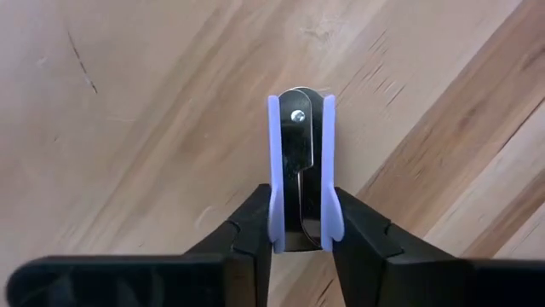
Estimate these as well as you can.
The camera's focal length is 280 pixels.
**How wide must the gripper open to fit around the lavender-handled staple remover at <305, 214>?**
0.021 m

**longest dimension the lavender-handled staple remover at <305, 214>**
0.056 m

